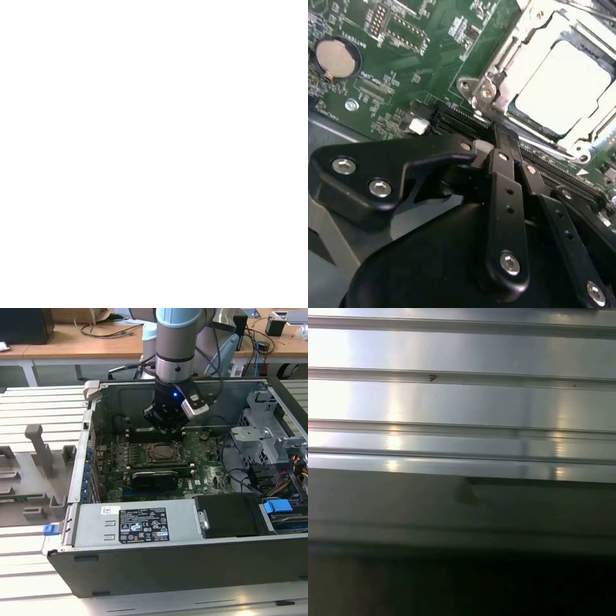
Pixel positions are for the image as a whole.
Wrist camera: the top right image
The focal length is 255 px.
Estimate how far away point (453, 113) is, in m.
0.155
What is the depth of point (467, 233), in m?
0.078
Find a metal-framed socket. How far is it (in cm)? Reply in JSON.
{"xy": [489, 90], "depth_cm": 14.5}
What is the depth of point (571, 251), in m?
0.078
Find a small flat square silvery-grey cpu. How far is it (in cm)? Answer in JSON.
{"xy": [566, 87], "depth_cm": 14.2}
